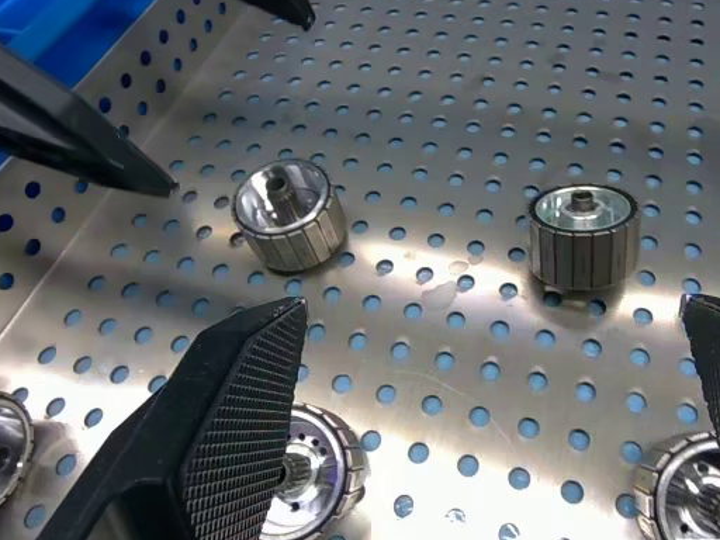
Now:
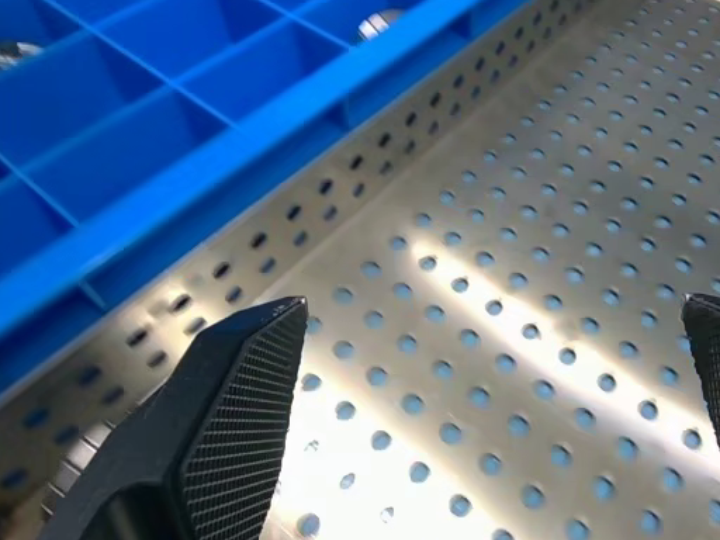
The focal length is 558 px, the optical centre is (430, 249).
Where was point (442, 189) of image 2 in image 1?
[189, 136]
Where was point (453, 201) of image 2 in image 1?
[202, 142]
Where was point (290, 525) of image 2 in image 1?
hidden
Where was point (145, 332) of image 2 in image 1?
out of view
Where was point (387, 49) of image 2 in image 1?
[60, 19]
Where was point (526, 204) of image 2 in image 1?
[268, 121]
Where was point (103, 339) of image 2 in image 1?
out of view
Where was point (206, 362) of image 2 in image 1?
on the gripper
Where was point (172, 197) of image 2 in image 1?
out of view
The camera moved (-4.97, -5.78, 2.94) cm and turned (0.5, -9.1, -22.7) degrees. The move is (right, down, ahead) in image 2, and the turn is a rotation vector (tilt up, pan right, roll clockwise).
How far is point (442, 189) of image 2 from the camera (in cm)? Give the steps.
In image 1: (189, 136)
Lens distortion: small
Without the rotation = (189, 136) rotated by (-0.5, 9.1, 22.7) degrees = (343, 83)
Disparity in y = 83 - 189 = -106 px
Pixels from centre = 83 - 249 = -166 px
Depth = (focal length * move down - pixels from centre * move ahead) / disparity = (558 * (-5.78) - (-166) * 2.94) / (-106) = (-3225.24 - (-488.04)) / (-106) = -2737.2 / (-106) = 25.8 cm
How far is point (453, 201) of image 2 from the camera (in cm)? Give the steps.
In image 1: (202, 142)
Lens distortion: small
Without the rotation = (202, 142) rotated by (-0.5, 9.1, 22.7) degrees = (352, 92)
Disparity in y = 92 - 201 = -109 px
Pixels from centre = 92 - 249 = -157 px
Depth = (focal length * move down - pixels from centre * move ahead) / disparity = (558 * (-5.78) - (-157) * 2.94) / (-109) = (-3225.24 - (-461.58)) / (-109) = -2763.66 / (-109) = 25.4 cm
